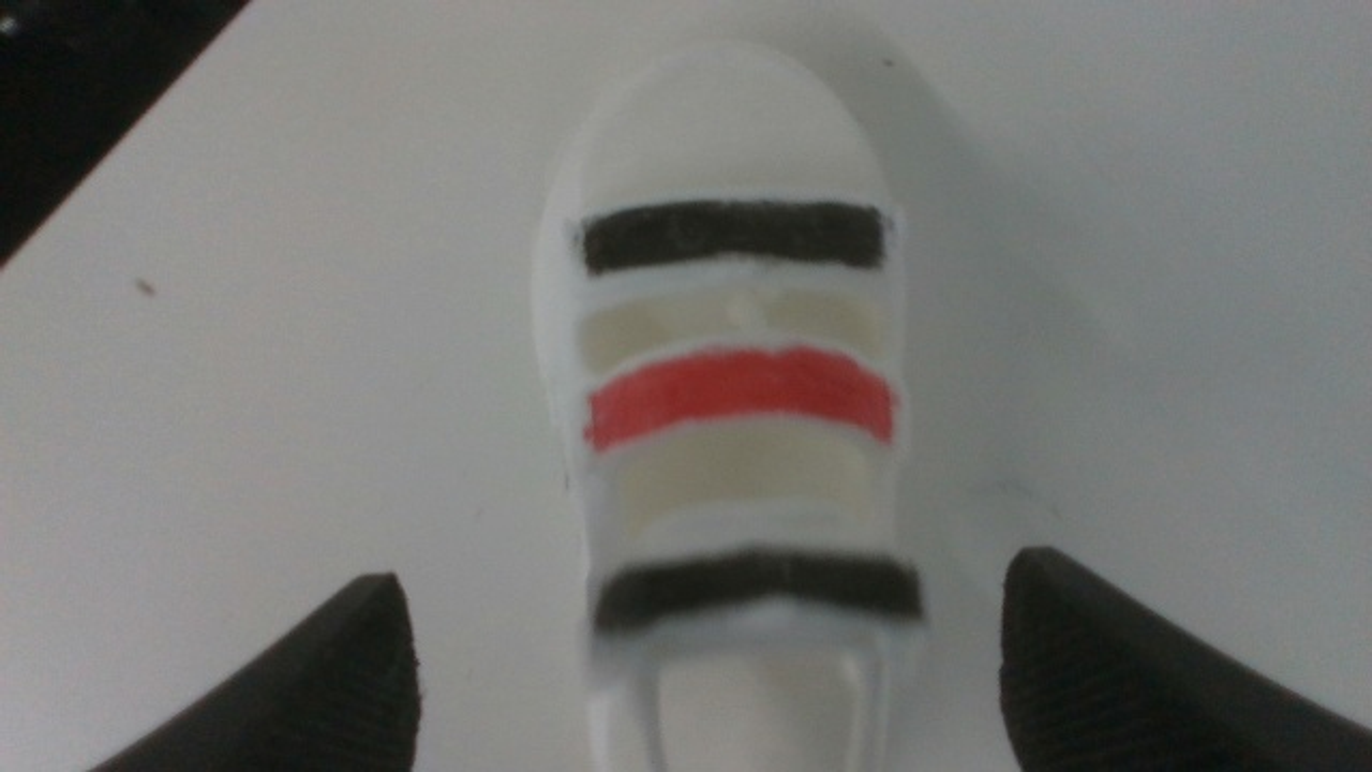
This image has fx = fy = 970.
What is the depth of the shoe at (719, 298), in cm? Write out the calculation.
Real size ≈ 8.7 cm
Endpoints: (706, 47), (738, 651)
Size in pixels = √((738 − 706)² + (651 − 47)²) = 605 px
Depth = focal length × real size ÷ size in pixels = 970 × 8.7 ÷ 605 = 13.9 cm
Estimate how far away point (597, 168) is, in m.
0.14
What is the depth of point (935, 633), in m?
0.16
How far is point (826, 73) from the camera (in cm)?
15.0
